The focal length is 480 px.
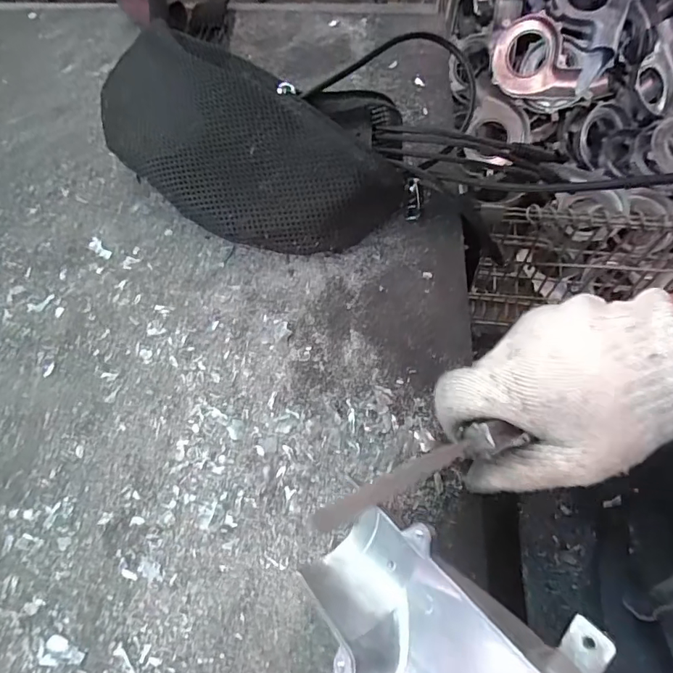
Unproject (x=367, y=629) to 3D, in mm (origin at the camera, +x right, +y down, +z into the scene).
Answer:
(15, 139, 226)

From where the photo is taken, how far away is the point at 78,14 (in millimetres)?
498

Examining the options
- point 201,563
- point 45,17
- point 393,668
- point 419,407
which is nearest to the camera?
point 393,668

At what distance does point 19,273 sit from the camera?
0.368 m

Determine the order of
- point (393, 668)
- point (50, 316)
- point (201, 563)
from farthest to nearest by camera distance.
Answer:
1. point (50, 316)
2. point (201, 563)
3. point (393, 668)

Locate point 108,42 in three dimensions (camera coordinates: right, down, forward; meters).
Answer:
(-0.229, -0.296, 0.480)

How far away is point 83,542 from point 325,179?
0.919 feet

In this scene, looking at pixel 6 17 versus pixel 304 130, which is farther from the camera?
pixel 6 17

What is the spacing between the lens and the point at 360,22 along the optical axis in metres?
0.486

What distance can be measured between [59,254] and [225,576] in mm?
273

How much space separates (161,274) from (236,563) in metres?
0.214

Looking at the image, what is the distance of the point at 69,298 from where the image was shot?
14.08 inches

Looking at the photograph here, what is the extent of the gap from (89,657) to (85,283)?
24.4 centimetres

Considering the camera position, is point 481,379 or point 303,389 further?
point 303,389

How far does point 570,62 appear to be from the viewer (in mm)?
1009

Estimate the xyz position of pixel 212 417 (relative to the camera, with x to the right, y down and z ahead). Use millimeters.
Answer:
(-82, 54, 316)

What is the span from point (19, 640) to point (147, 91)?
0.375 meters

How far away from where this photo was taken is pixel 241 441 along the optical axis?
12.15 inches

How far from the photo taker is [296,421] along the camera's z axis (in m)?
0.313

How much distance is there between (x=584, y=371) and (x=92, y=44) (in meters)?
0.538

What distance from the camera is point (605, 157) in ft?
3.484

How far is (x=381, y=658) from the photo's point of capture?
0.727 feet

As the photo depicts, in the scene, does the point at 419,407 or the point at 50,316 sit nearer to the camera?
the point at 419,407
